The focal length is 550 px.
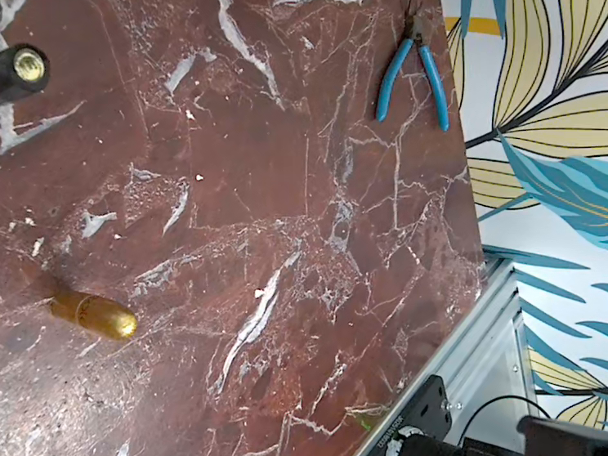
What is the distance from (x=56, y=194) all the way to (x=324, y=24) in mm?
276

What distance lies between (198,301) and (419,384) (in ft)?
1.057

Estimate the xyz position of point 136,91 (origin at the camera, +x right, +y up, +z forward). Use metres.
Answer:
(-0.108, 0.081, 0.340)

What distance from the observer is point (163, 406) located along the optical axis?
0.362 metres

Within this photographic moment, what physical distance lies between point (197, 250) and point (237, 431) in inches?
5.44

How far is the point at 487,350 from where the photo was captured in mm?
732

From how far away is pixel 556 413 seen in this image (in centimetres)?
84.6

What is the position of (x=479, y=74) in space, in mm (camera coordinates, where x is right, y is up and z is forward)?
(200, 168, 697)

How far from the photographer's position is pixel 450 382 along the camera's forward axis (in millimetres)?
662

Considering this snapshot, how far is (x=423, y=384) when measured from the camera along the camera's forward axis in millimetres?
618

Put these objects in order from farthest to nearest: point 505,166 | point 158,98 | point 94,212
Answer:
point 505,166, point 158,98, point 94,212

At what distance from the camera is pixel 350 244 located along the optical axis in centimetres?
51.6

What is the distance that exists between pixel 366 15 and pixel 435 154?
17.0cm

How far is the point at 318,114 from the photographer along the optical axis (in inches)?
18.71

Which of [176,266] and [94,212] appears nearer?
[94,212]

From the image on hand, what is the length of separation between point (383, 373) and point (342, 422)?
73 millimetres

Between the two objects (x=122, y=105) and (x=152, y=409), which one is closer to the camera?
(x=122, y=105)

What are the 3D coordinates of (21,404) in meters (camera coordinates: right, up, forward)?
(-0.161, -0.094, 0.288)

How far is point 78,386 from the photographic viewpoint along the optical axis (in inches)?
12.34

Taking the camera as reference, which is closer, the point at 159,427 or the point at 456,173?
the point at 159,427

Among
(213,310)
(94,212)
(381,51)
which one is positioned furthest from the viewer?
(381,51)

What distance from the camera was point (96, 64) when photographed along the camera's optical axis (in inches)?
12.55

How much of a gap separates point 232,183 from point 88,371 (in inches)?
6.36
